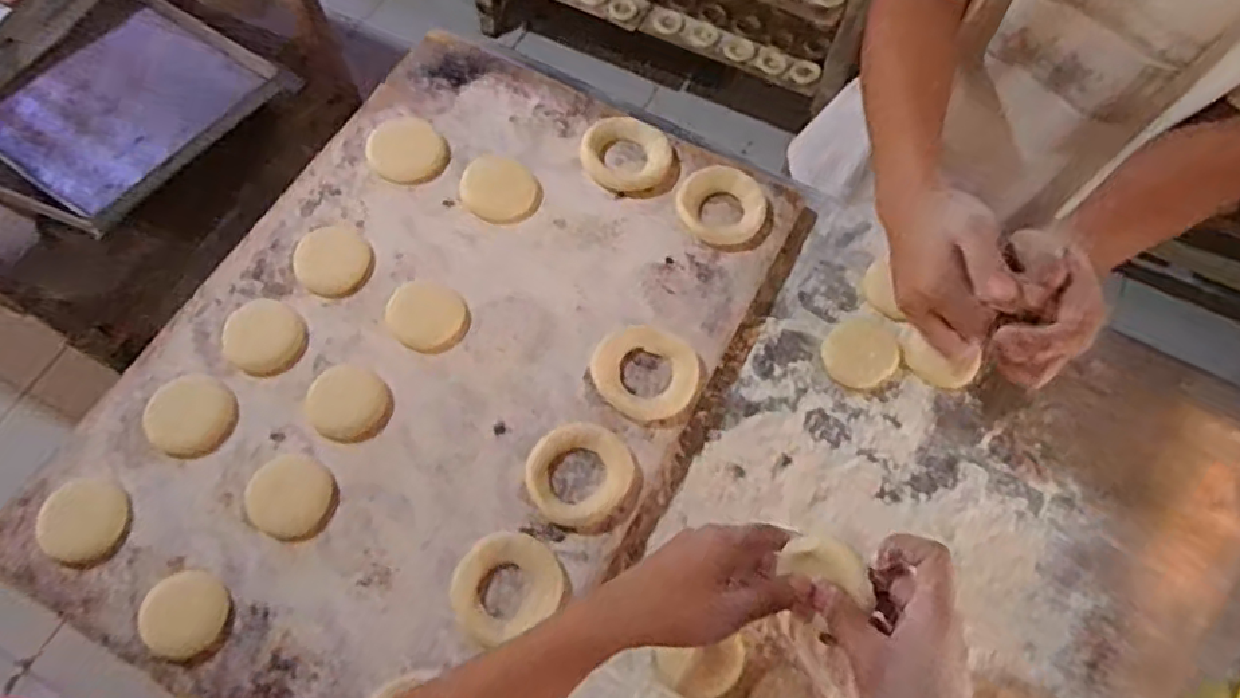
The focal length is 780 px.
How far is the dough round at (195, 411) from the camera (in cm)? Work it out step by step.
Endpoints: (141, 416), (237, 416)
Physical size ≈ 7.6 cm
Apparent size = 237 - 141 = 96 px
Distance from the camera = focal length * physical size / apparent size = 780 * 7.6 / 96 = 61.8 cm
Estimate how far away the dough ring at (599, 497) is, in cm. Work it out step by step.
Endpoints: (524, 476), (636, 476)
Physical size ≈ 8.8 cm
Apparent size = 636 - 524 = 112 px
Distance from the camera = focal length * physical size / apparent size = 780 * 8.8 / 112 = 61.3 cm
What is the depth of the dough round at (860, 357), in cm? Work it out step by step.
Endpoints: (820, 352), (900, 352)
Physical size ≈ 7.1 cm
Apparent size = 900 - 820 = 80 px
Distance from the camera = focal length * physical size / apparent size = 780 * 7.1 / 80 = 69.2 cm
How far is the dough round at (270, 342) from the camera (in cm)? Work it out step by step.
Endpoints: (221, 337), (308, 337)
Physical size ≈ 7.3 cm
Apparent size = 308 - 221 = 87 px
Distance from the camera = focal length * physical size / apparent size = 780 * 7.3 / 87 = 65.4 cm
